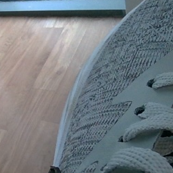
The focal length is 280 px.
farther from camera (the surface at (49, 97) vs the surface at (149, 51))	surface at (49, 97)
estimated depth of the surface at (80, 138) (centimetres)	10.3
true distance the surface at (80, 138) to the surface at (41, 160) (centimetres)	72.9
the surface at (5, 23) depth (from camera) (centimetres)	135.5
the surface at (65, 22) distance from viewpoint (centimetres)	122.5
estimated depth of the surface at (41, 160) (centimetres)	79.3
